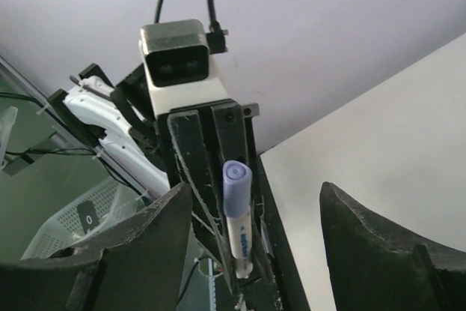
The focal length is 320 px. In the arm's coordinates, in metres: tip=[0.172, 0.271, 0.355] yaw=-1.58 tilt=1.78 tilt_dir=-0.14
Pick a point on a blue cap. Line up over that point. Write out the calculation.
Blue cap: pixel (236, 171)
Where the gripper would land: (256, 188)
Offset right in the picture ≈ -0.003 m
Offset up in the picture ≈ 0.000 m
Picture right, in the arm's axes = (cos(yaw), sin(yaw)) = (cos(-1.58), sin(-1.58)) = (-0.009, -1.000)
Picture up, in the arm's axes = (-sin(yaw), cos(yaw)) = (1.000, -0.009)
Move = offset right × picture right + offset up × picture up = -0.003 × (-0.009, -1.000) + 0.000 × (1.000, -0.009) = (0.000, 0.003) m
Target = tip + move = (0.172, 0.271) + (0.000, 0.003) = (0.172, 0.274) m
Length of the move = √(0.000² + 0.003²) = 0.003 m
Already lined up (within 0.02 m)? 0.003 < 0.02, so yes
